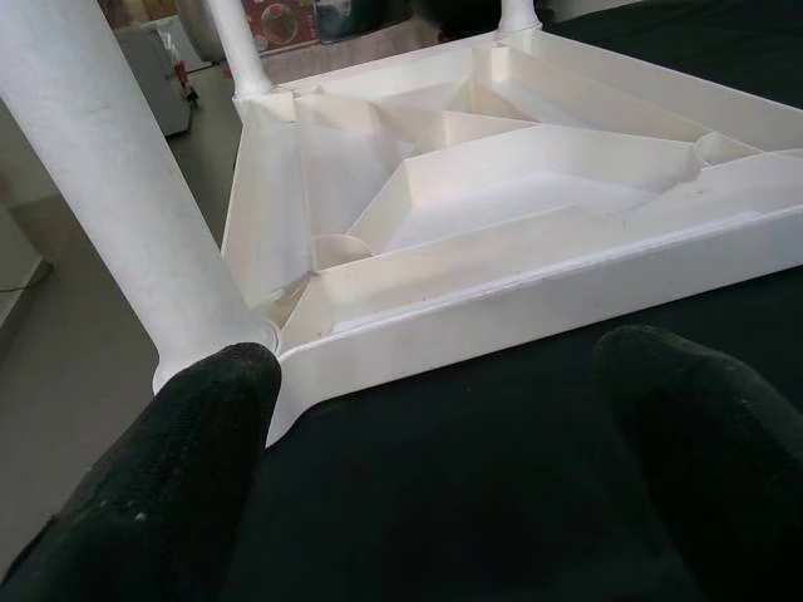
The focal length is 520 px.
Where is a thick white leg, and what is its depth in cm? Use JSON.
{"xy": [73, 97], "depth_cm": 14.1}
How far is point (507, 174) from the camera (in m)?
0.371
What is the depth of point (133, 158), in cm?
15.6
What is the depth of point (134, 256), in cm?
17.0
